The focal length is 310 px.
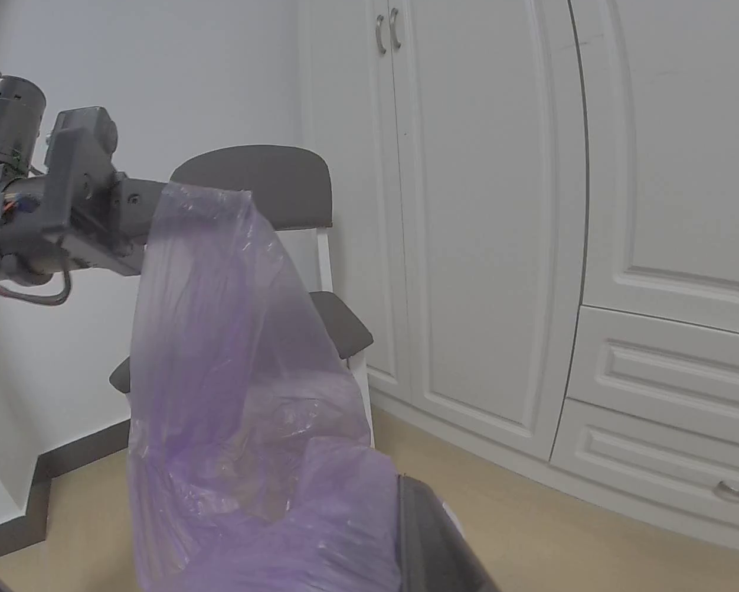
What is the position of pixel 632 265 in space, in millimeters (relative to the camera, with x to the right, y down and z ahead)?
(409, -56, 382)

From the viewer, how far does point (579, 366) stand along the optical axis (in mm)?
469

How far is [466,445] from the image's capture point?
28.51 inches

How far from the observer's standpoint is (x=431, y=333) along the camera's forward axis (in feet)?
2.385

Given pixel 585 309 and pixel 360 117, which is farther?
pixel 360 117

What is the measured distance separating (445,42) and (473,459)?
969mm

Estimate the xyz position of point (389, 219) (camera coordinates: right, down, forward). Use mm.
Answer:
(48, -187, 742)

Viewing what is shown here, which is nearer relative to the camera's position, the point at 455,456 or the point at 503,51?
the point at 503,51

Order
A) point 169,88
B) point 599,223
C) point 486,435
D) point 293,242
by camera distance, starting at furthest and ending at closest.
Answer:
1. point 293,242
2. point 169,88
3. point 486,435
4. point 599,223

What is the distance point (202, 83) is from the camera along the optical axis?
2.507 ft

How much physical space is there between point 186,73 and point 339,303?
854 millimetres

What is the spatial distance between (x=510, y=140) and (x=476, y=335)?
392mm

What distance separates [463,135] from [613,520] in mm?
859

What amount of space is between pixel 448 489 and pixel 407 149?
2.576 feet

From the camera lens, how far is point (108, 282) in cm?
76.4

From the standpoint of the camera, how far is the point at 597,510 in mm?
462

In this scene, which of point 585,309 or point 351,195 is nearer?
point 585,309

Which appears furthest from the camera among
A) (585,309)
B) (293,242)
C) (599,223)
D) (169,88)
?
(293,242)

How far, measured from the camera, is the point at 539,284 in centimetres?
50.6

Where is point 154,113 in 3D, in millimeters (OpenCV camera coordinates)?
(-629, -540, 724)

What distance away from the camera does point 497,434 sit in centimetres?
63.8

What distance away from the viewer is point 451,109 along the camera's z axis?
0.552m

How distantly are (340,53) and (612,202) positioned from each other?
2.534 ft
